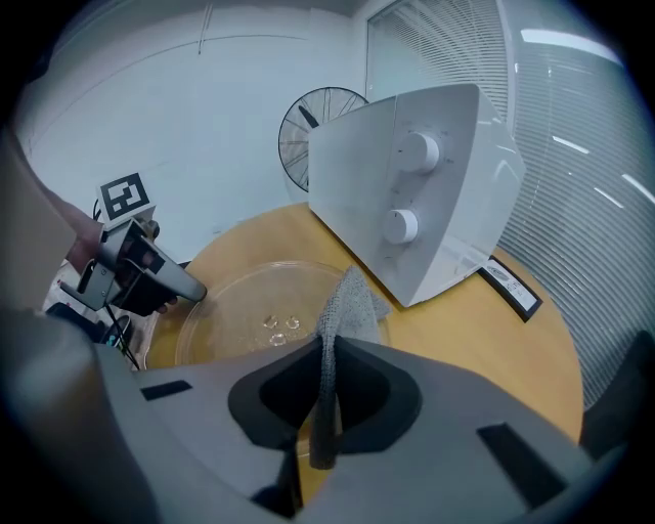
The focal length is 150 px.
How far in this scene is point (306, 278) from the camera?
0.24m

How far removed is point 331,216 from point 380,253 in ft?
0.60

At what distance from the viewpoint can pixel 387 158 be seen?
15.6 centimetres

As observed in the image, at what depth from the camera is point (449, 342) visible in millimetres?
164

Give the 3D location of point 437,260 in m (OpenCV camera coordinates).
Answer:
(0.113, -0.001, 0.142)

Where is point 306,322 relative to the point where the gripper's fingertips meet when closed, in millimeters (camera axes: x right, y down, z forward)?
(-20, 22, 74)

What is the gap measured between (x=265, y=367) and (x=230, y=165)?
1494mm

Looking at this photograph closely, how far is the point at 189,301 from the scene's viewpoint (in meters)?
0.19

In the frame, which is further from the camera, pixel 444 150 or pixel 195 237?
pixel 195 237

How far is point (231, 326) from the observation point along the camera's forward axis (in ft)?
0.55

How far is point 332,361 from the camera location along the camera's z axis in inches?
3.53

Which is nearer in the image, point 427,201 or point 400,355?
point 400,355

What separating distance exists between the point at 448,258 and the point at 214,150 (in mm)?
1557

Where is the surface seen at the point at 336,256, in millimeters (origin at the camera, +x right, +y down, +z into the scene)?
(14, -11, 307)

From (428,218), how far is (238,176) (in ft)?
4.79

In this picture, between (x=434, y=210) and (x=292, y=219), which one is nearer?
(x=434, y=210)

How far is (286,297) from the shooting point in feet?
0.69

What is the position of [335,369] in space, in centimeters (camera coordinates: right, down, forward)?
(0.4, 7.2, 9.0)

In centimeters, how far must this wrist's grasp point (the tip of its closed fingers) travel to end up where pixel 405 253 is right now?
12.9

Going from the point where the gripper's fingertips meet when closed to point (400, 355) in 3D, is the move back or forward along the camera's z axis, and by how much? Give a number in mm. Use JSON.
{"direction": "back", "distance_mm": 38}

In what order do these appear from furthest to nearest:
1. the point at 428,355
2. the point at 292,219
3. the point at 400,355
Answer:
the point at 292,219, the point at 428,355, the point at 400,355

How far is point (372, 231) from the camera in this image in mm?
219

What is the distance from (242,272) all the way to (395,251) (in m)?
0.24

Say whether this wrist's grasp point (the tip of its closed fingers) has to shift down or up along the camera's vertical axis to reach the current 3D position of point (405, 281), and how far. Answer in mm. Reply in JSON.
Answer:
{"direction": "up", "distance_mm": 28}

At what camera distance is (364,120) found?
0.17 metres

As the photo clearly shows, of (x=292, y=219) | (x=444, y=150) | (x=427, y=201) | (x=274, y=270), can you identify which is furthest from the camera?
(x=292, y=219)

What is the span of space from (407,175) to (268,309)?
229 mm
